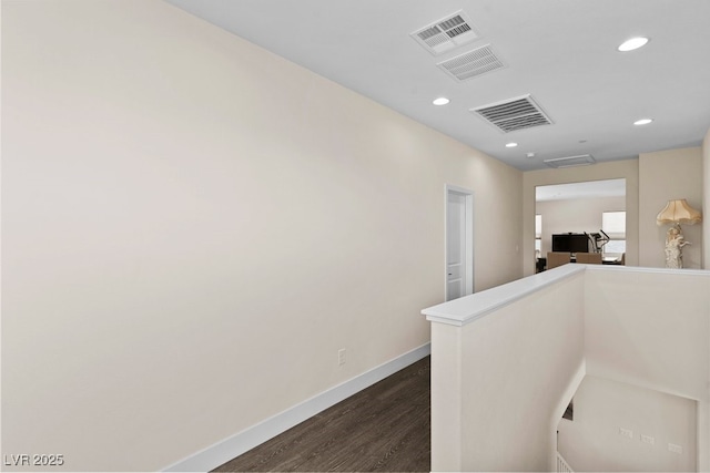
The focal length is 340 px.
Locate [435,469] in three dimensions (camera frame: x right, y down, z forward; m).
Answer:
(0.40, 1.15, 1.68)

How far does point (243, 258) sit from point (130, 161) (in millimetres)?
818

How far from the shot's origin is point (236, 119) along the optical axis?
7.05 ft

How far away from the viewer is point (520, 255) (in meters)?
6.48

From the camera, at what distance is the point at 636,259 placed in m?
5.36

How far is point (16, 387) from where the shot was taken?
4.57 feet

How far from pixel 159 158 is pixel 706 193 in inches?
239

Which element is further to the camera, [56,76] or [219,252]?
[219,252]

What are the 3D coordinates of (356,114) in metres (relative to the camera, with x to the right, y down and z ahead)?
(0.01, -1.09, 3.04)

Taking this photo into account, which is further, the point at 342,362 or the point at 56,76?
the point at 342,362

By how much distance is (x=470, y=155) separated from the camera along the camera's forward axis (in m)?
4.82

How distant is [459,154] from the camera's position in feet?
15.0

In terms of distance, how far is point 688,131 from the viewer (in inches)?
161

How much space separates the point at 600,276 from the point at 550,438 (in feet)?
6.63

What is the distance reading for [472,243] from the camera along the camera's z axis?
15.9ft

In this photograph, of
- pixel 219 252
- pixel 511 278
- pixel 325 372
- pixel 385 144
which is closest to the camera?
pixel 219 252

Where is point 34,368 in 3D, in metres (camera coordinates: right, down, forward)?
(-1.36, 0.56, 1.44)

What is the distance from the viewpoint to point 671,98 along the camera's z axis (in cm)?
312

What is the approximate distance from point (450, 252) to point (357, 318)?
2181mm

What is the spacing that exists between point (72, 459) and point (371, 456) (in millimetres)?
1575

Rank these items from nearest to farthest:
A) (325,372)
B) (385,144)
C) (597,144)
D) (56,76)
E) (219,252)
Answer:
(56,76)
(219,252)
(325,372)
(385,144)
(597,144)

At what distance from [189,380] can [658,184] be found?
6505 millimetres

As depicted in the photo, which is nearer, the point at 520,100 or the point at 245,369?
the point at 245,369
